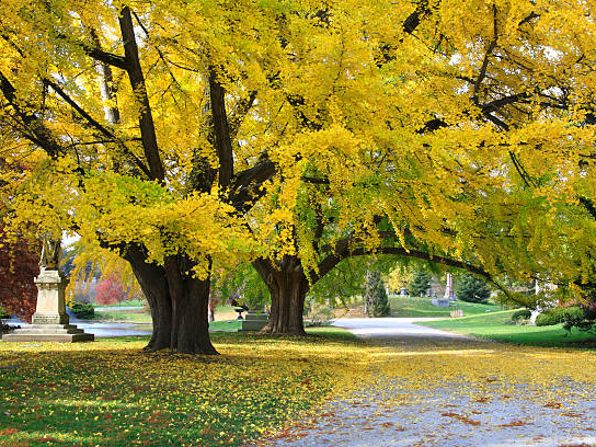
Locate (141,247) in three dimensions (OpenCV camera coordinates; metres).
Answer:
(-2.82, 0.43, 10.30)

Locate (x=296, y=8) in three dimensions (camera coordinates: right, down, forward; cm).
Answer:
(-2, -286, 761)

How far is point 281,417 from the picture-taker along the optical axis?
5923 millimetres

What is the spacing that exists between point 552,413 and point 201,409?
3745 mm

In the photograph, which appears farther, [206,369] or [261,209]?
[261,209]

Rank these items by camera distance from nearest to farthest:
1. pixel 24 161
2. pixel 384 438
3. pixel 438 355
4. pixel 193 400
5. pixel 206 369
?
1. pixel 384 438
2. pixel 193 400
3. pixel 206 369
4. pixel 24 161
5. pixel 438 355

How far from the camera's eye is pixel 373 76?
7.45 m

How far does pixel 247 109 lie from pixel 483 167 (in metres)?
4.53

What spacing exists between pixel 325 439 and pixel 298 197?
891cm

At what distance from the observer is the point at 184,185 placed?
34.9ft

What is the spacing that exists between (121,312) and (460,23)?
47.5 m

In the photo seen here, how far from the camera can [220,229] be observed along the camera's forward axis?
301 inches

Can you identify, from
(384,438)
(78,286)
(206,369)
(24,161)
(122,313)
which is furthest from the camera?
(122,313)

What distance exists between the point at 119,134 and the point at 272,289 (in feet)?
33.6

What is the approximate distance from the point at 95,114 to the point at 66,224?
11.9 feet

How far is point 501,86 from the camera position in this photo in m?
10.2

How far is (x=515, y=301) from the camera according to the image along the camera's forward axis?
16.5m

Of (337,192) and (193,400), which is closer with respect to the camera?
(193,400)

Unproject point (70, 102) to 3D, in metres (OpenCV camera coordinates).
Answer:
(-3.44, -1.83, 8.59)

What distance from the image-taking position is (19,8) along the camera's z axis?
6.60 meters

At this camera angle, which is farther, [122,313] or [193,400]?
[122,313]

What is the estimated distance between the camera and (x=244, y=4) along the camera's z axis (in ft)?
24.4

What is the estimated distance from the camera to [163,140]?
1086 cm
